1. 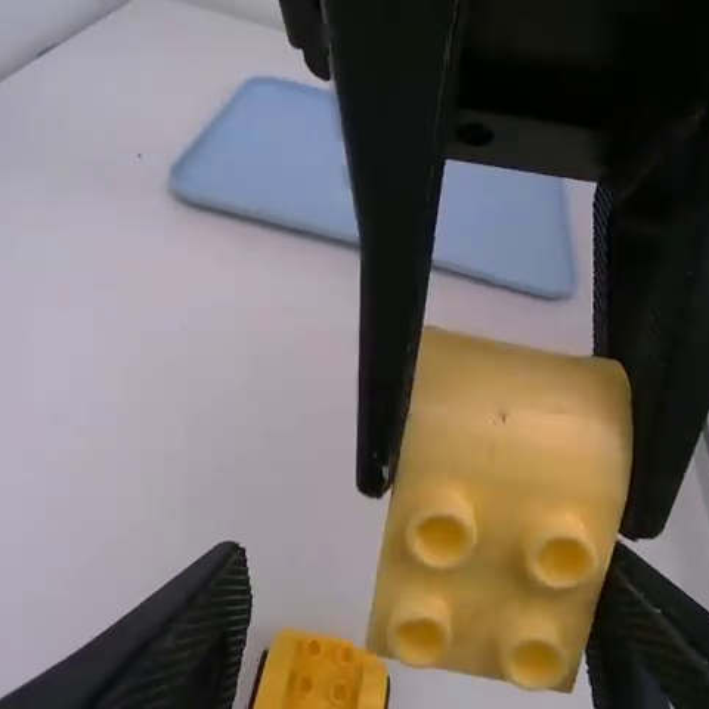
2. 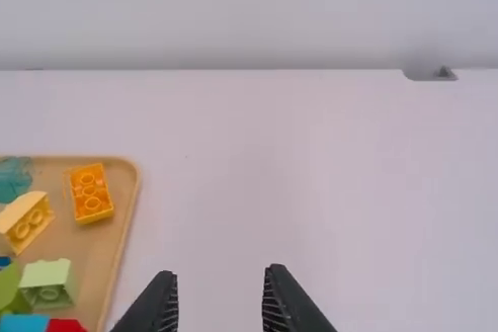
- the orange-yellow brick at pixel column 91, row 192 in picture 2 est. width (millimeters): 32
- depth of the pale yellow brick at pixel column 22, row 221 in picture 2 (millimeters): 324
